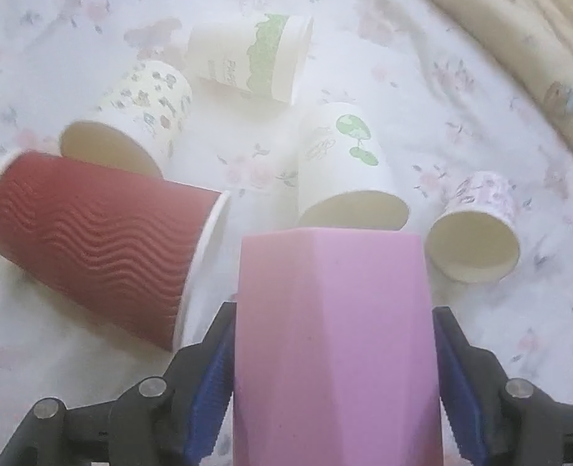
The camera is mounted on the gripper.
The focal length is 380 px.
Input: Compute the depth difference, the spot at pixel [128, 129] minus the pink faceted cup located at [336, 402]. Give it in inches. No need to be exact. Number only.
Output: 4
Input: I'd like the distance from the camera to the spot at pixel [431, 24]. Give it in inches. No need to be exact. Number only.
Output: 15
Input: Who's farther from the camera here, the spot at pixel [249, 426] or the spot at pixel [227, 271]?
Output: spot at pixel [227, 271]
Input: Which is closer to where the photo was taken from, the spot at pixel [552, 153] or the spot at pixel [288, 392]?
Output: spot at pixel [288, 392]
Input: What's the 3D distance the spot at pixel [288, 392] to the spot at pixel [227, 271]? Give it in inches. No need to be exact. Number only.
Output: 6
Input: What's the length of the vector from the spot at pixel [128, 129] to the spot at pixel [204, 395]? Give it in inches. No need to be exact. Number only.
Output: 6
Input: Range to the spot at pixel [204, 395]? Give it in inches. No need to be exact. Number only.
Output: 3
